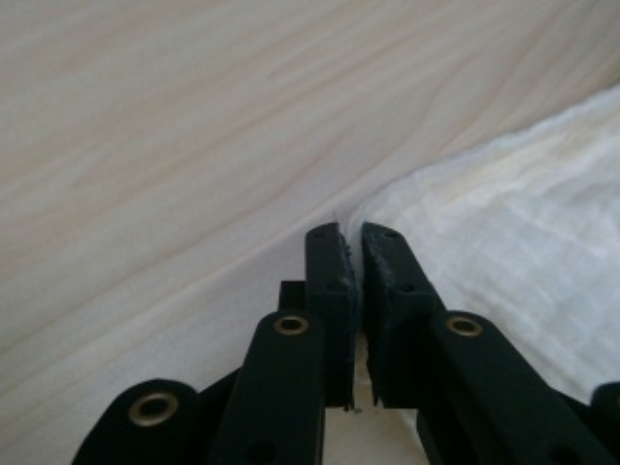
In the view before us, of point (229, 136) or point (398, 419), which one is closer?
point (398, 419)

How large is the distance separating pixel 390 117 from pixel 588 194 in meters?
0.087

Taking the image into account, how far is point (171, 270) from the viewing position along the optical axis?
0.526 feet

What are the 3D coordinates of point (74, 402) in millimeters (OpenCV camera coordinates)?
(-79, 57, 141)

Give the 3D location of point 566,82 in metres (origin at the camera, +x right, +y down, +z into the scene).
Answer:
(0.124, -0.072, 0.200)

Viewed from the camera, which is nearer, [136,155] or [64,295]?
[64,295]

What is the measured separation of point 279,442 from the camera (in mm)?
49

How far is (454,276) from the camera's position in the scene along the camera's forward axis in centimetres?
14.9

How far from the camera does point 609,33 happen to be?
0.215 metres

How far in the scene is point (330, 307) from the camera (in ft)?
0.258

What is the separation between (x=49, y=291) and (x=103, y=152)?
0.064 metres

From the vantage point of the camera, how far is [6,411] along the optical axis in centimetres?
14.0

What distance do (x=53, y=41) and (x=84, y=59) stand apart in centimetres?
2.3

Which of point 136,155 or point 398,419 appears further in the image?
point 136,155

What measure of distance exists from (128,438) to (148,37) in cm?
21.4

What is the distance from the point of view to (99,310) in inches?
6.06

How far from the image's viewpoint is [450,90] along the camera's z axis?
0.650 feet
